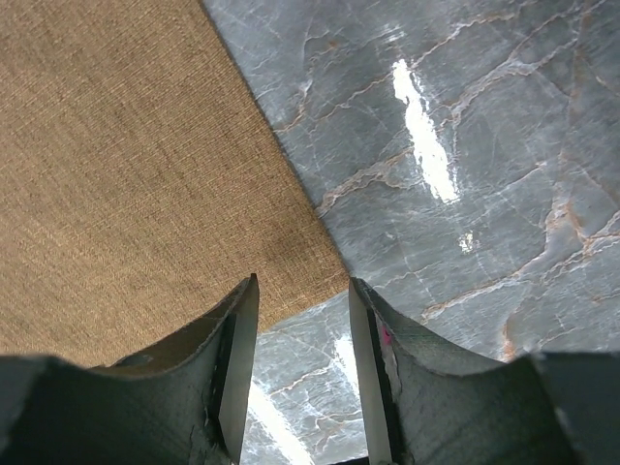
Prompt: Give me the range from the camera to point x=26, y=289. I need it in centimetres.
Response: 19.2

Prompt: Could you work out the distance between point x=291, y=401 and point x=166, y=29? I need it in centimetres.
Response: 18.5

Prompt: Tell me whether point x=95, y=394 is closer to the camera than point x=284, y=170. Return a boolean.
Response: True

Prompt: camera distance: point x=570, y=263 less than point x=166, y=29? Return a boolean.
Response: False

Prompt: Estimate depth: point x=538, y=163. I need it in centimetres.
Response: 14.0

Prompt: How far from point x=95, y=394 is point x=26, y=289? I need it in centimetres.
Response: 19.3

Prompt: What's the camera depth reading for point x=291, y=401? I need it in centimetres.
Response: 20.7

